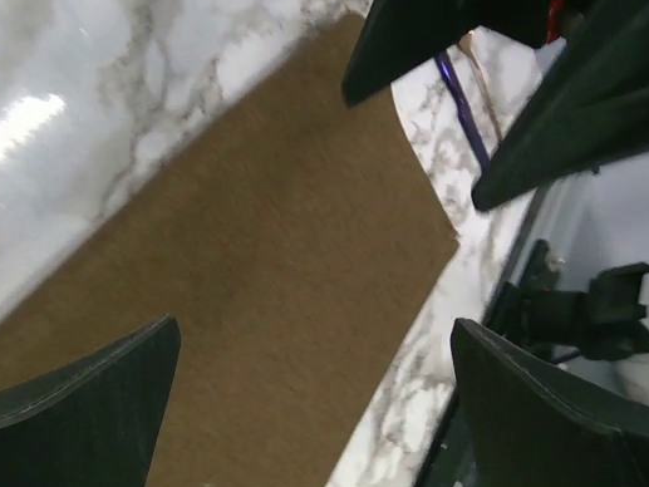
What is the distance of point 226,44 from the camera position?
12.34 inches

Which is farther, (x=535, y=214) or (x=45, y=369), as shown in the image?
(x=535, y=214)

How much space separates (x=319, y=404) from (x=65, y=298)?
7.33 inches

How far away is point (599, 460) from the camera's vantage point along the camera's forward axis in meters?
0.066

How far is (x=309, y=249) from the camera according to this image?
0.350 meters

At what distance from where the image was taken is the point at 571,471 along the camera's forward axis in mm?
73

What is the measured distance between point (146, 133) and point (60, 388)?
0.210 metres

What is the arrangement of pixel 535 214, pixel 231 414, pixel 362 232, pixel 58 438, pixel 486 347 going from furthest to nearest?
pixel 535 214, pixel 362 232, pixel 231 414, pixel 486 347, pixel 58 438

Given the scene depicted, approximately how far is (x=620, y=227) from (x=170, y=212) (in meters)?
0.755

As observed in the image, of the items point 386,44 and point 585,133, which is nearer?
point 585,133

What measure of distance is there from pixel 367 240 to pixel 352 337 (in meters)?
0.077

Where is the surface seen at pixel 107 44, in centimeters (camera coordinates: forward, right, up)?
(26.3, -11.4, 10.4)

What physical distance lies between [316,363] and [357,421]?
0.213ft

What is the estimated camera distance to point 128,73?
270 mm

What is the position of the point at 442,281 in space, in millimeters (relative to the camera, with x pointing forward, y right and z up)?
(463, 112, -36)

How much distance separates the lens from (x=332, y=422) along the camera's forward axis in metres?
0.356

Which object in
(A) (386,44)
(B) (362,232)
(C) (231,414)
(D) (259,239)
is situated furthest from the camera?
(B) (362,232)

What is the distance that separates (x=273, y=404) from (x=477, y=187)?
220 millimetres

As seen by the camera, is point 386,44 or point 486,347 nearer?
point 486,347

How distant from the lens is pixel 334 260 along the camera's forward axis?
365 mm

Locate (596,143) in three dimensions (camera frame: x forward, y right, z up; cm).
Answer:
(16.5, 9.2, 3.4)

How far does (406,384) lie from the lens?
0.419 m

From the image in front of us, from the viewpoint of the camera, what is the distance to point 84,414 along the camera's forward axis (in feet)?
0.309
